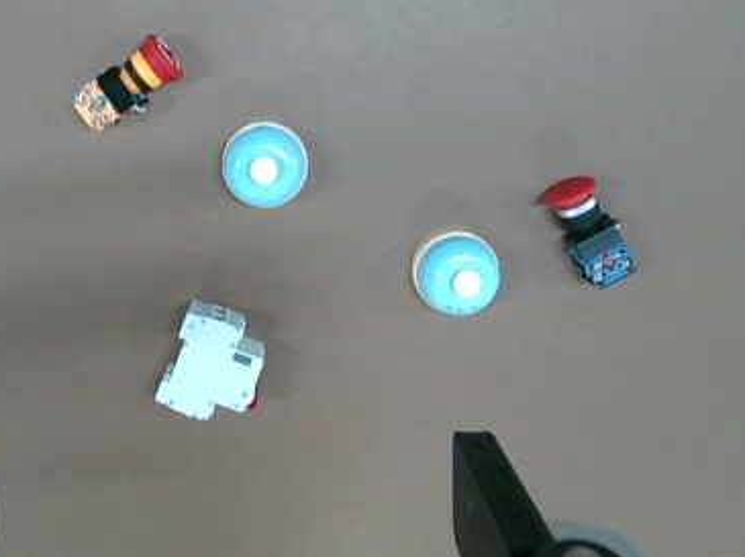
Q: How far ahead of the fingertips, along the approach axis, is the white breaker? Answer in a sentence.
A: Depth-wise, along the approach, the white breaker lies in front of the fingers by 16.0 inches.
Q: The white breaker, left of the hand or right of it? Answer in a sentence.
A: In the photo, the white breaker is found to the left of the gripper.
